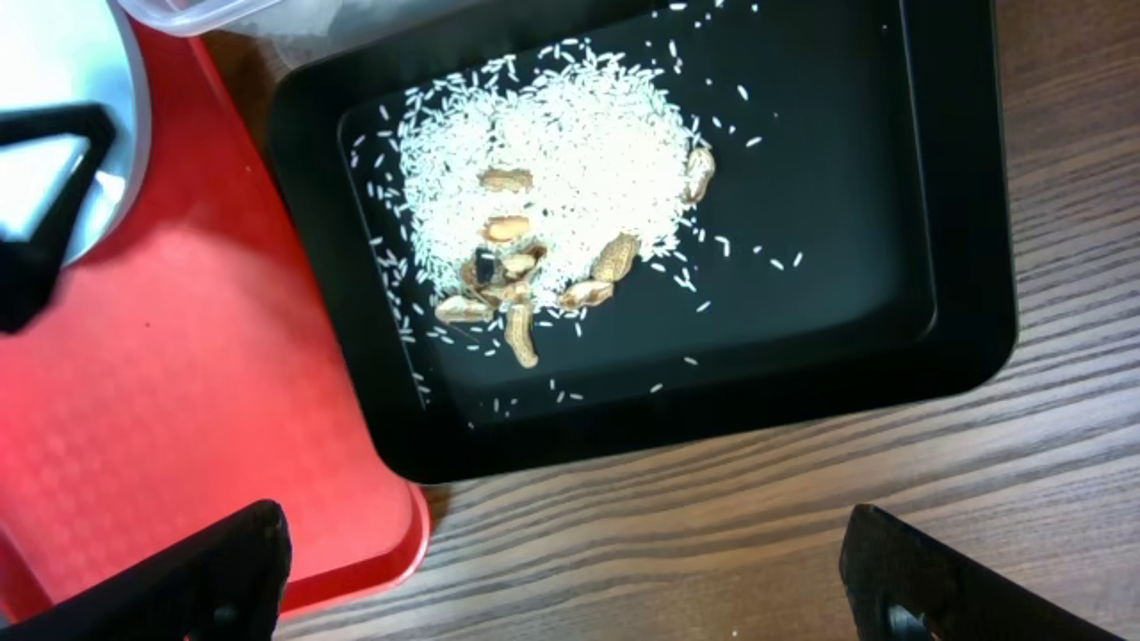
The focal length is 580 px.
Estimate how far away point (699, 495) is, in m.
0.29
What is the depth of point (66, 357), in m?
0.32
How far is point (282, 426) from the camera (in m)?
0.32
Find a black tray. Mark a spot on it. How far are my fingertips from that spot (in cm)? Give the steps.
Where the fingertips would meet: at (563, 531), depth ≈ 9.5 cm
Black tray: at (891, 357), depth ≈ 25.9 cm
Ahead = object depth - fingertip depth = 25.9 - 9.5 = 16.4 cm
Right of the fingertips ≈ 14.7 cm
Down from the fingertips ≈ -1.8 cm
Straight-line distance = √(ahead² + right² + down²) = √(16.4² + 14.7² + (-1.8)²) = 22.1 cm
